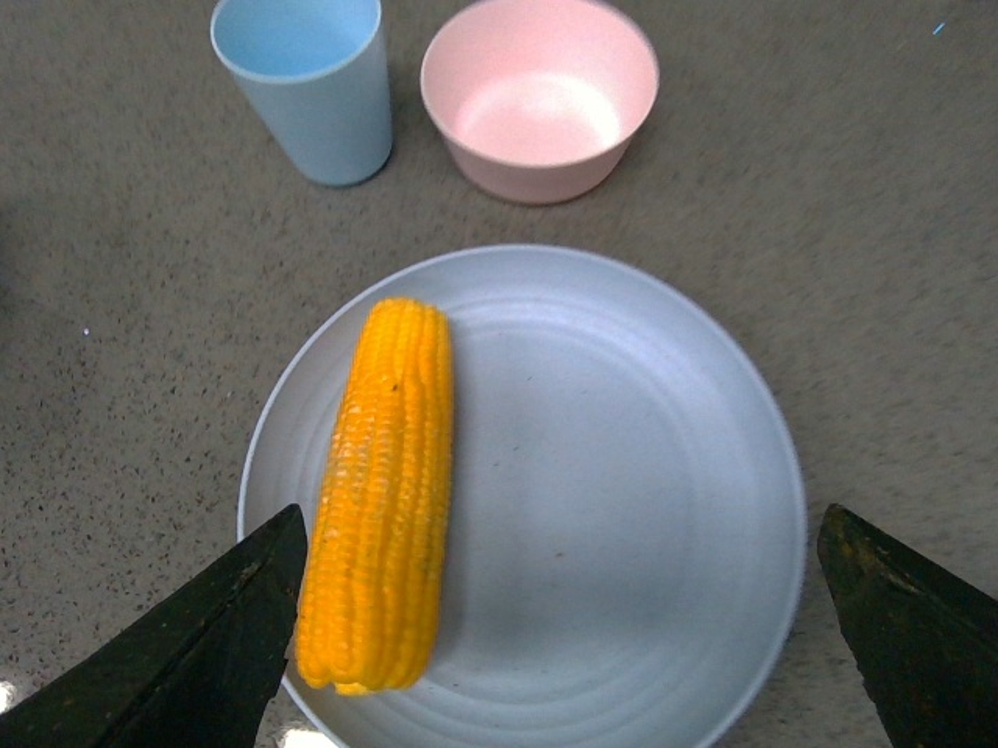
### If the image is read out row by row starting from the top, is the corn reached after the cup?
Yes

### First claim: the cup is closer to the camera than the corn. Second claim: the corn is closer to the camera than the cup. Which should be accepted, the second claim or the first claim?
The second claim

